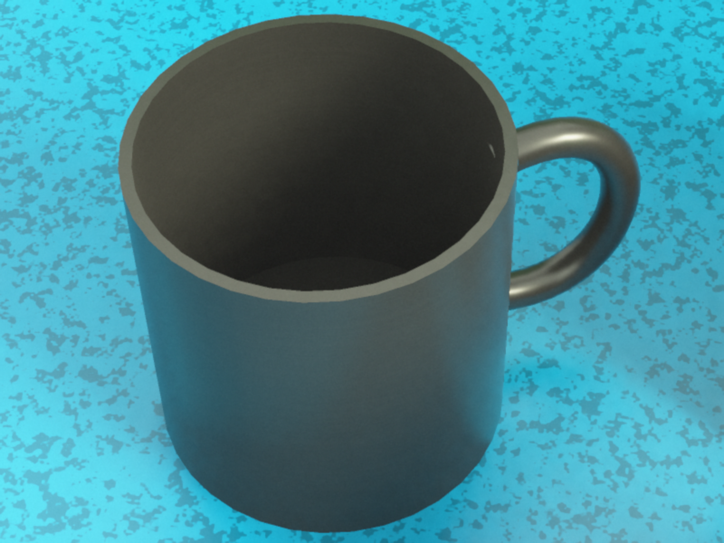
Prompt: Quick one: depth of the spot at pixel (303, 103)?
Response: 0.437m

Prompt: Estimate how far from the lens the spot at pixel (313, 440) is.
Response: 0.399m

Prompt: Let me know the depth of the mug at (338, 206).
Response: 0.467m

Prompt: Please determine whether the spot at pixel (141, 256) is closer to the camera than the spot at pixel (373, 233).
Response: Yep

Prompt: What is the direct line distance between the mug at (338, 206) and the spot at pixel (303, 103)?
Response: 0.040m

Prompt: From the camera, how far is the spot at pixel (160, 391)?
Response: 0.435m

Prompt: Can you estimate how far the spot at pixel (313, 440) is from the spot at pixel (160, 391)?
Response: 0.054m

